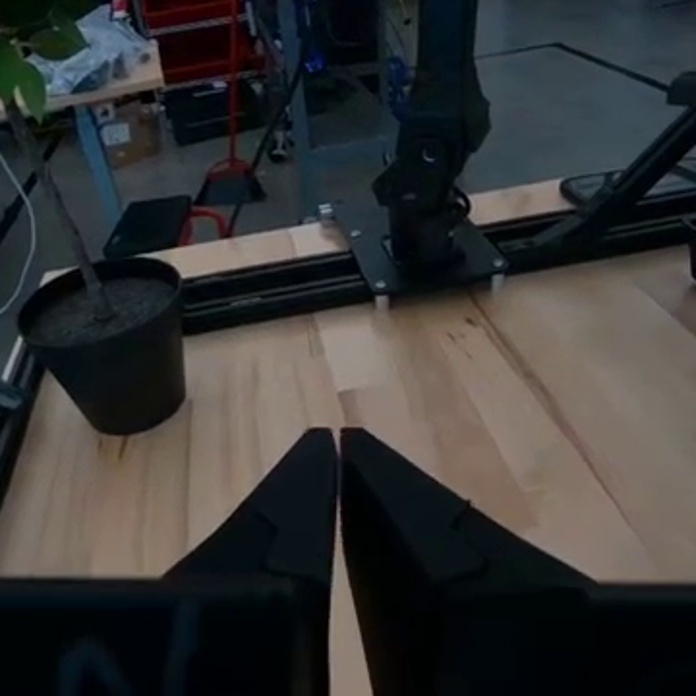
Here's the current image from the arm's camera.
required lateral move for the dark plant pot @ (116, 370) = left
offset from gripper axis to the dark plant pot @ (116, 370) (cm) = left by 13 / down by 10
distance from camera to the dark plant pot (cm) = 43
